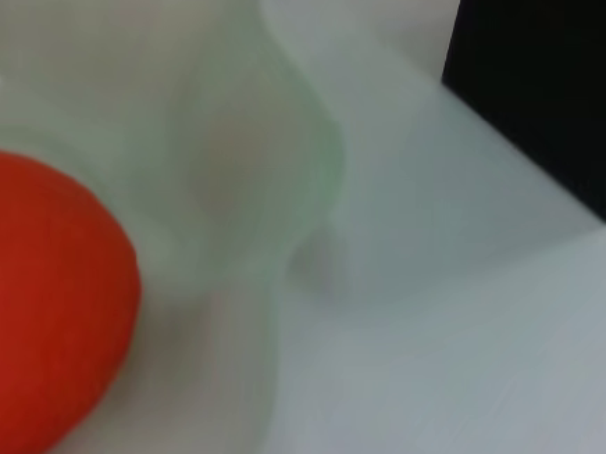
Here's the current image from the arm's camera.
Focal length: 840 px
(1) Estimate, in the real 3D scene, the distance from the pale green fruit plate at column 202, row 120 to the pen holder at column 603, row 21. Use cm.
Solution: Approx. 11.6 centimetres
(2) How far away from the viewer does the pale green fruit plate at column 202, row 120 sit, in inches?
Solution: Approx. 10.1 inches
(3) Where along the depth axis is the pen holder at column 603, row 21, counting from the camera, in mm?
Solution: Approx. 204 millimetres
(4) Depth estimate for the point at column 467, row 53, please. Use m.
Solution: Approx. 0.255 metres
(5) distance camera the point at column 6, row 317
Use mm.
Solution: Approx. 183 millimetres
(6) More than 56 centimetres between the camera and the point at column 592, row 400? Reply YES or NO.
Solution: NO
